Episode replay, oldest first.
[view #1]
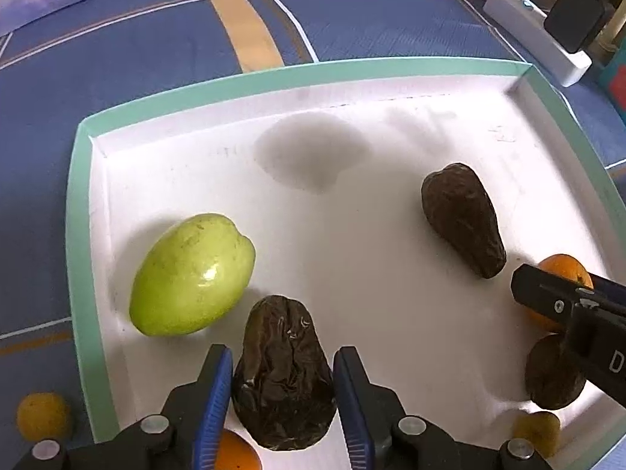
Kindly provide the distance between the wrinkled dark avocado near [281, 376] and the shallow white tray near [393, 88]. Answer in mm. 172 millimetres
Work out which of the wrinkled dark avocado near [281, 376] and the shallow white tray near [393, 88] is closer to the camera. the wrinkled dark avocado
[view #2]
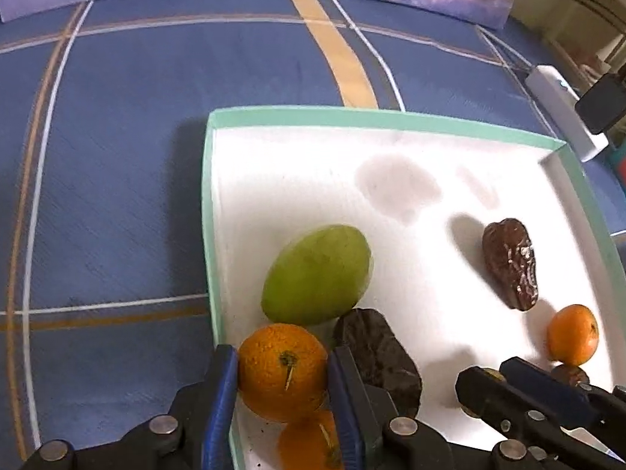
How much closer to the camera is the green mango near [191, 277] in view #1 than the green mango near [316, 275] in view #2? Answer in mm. 20 millimetres
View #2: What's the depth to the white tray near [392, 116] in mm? 201 millimetres
